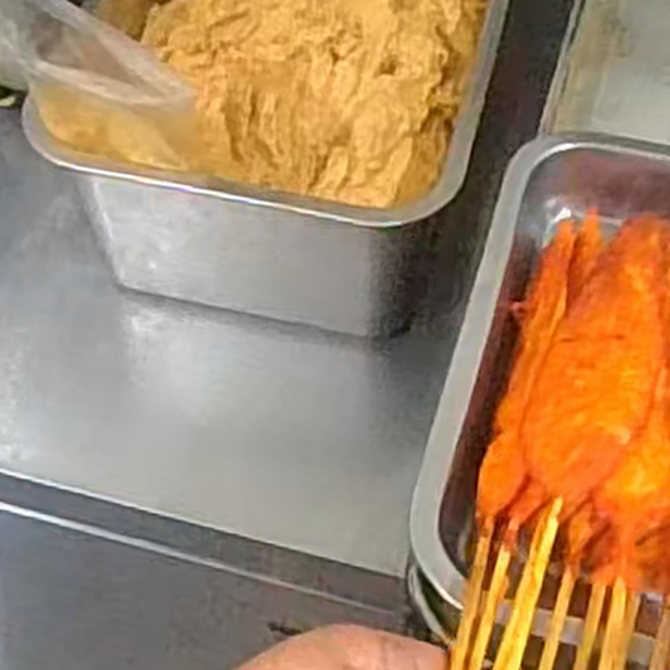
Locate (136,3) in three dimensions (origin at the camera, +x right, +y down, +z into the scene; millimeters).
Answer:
(-139, -233, 768)

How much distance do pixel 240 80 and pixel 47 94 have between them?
144mm

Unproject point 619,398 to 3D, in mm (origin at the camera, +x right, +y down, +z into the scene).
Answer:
(109, 24, 409)

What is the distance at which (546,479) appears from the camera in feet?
1.296

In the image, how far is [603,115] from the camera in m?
0.595

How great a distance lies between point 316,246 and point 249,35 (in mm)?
156

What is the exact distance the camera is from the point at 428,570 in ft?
1.320

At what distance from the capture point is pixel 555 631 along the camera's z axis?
0.380 metres

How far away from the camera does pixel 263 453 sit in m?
0.738

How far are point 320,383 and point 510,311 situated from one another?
0.835 feet

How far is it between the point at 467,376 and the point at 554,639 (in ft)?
0.384

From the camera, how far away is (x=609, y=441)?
39.6 centimetres

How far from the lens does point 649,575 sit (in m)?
0.398

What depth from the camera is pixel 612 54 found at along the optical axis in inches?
24.32

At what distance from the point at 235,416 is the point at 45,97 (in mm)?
242

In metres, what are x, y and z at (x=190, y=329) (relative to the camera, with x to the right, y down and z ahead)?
(-0.097, -0.004, 0.741)

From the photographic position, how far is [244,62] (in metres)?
0.717
